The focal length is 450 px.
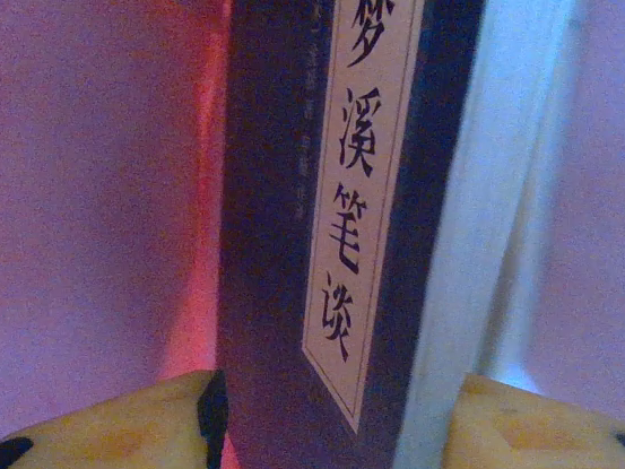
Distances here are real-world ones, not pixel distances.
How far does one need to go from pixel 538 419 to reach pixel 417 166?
0.043m

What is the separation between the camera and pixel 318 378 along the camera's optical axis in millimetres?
107

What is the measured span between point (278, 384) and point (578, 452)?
3.35 inches

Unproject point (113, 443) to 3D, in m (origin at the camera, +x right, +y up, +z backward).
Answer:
(-0.030, -0.031, -0.066)

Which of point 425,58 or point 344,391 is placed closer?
point 425,58

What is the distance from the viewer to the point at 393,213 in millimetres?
77

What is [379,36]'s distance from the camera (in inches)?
3.10

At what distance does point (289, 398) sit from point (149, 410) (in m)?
0.057

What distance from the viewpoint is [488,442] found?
0.061 m

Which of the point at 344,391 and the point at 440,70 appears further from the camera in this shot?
the point at 344,391

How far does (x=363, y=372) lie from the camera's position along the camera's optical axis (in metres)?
0.088

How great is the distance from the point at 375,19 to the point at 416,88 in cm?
1.8

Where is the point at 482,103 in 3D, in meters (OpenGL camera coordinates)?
(0.024, 0.018, -0.063)

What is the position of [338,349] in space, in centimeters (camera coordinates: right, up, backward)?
(0.6, -2.5, -9.7)

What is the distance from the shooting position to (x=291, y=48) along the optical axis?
113 millimetres

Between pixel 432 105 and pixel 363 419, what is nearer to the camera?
pixel 432 105

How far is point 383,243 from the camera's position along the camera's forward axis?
0.080 m

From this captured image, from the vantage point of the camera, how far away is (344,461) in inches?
3.80

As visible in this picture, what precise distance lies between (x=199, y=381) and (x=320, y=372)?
0.033m

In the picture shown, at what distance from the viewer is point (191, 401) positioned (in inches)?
2.91
